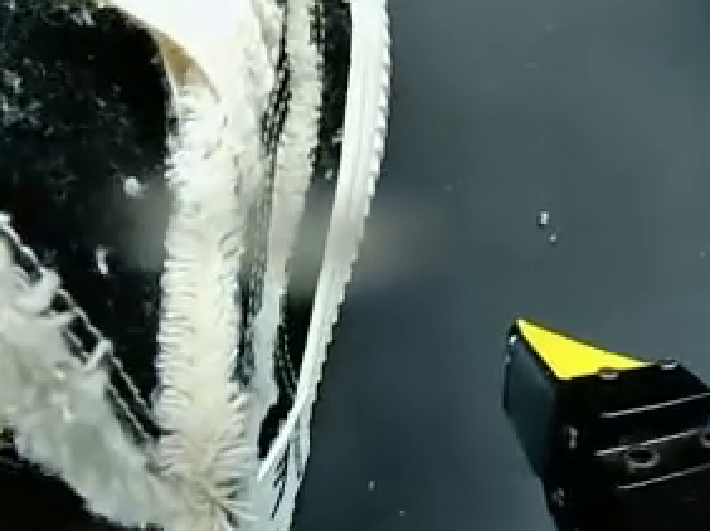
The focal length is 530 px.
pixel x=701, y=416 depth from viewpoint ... 76 mm
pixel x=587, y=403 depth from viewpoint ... 82 mm
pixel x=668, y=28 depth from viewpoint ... 158 mm
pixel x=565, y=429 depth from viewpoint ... 85 mm
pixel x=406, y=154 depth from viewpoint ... 157 mm
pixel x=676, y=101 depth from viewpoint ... 159 mm
